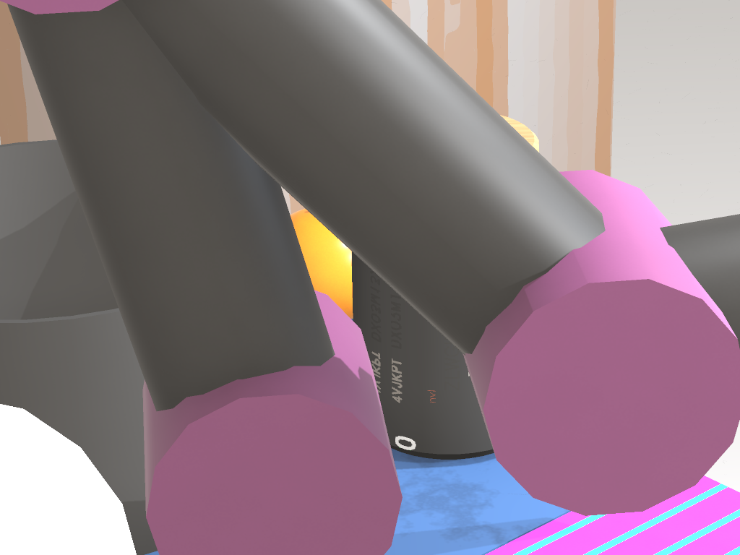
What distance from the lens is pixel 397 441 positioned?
1009 millimetres

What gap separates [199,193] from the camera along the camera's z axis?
705 millimetres

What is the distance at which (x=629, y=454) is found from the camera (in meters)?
0.713

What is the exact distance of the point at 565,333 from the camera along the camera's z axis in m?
0.692

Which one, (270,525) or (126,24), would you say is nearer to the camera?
(126,24)

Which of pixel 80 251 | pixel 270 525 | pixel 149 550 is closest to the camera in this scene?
pixel 270 525

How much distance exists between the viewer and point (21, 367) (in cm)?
89.0

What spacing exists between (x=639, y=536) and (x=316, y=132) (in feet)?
1.088

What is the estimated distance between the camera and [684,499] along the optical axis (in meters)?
0.977

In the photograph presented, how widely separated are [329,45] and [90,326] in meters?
0.246

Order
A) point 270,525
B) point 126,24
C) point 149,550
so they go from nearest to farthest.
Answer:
point 126,24
point 270,525
point 149,550

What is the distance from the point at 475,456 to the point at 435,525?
6.1cm

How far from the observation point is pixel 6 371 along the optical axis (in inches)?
35.08

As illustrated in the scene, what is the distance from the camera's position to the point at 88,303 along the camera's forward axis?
109.3 centimetres

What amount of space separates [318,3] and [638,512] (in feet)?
1.197

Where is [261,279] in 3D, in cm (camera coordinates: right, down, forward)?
(-3.5, 0.1, 72.4)

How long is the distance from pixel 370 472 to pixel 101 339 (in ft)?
0.635

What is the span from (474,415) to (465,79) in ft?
4.373

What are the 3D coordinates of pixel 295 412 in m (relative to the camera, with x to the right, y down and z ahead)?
(-0.024, 0.043, 0.723)

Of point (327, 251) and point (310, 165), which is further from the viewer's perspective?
point (327, 251)

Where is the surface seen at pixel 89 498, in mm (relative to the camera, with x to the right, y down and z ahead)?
(-70, 55, 563)

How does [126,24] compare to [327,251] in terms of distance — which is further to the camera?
[327,251]

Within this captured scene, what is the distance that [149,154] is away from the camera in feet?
2.285
